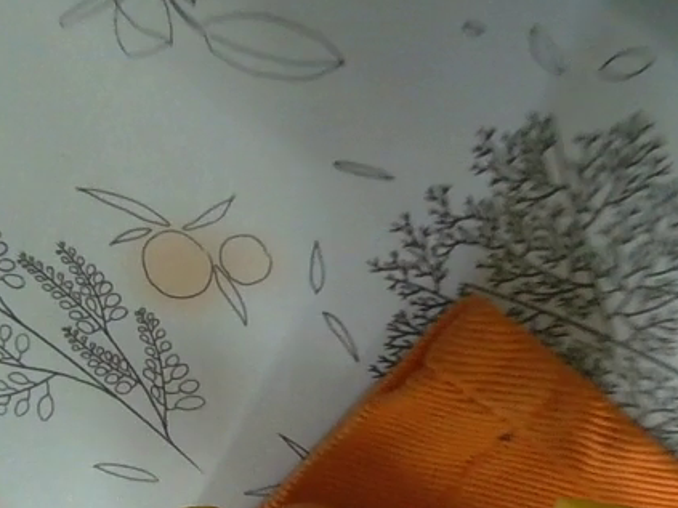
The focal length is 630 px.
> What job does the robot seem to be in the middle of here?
Possibly handling or folding fabric
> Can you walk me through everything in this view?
A piece of orange ribbed fabric, with a corner pointing upward, lies at the lower right on a pale surface. The surface is printed with dark line drawings of leafy sprigs, loose leaves and round fruit-like shapes, two of them tinted a soft orange. A bit of yellow shows at the very bottom edge.
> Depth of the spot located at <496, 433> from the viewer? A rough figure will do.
Approximately 10 cm
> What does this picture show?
It shows an orange ribbed cloth lying on a pale surface decorated with botanical line drawings.
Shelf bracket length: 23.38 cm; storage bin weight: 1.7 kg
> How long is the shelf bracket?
The shelf bracket is 23.38 cm long.
